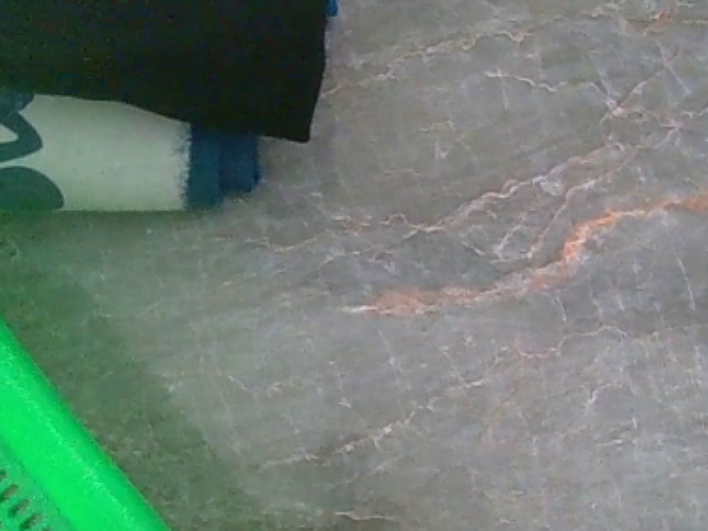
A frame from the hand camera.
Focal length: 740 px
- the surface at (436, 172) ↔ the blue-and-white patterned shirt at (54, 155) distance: 143 mm
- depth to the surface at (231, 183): 285 mm
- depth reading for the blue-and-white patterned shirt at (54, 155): 252 mm
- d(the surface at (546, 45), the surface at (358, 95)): 87 mm
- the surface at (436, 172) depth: 306 mm
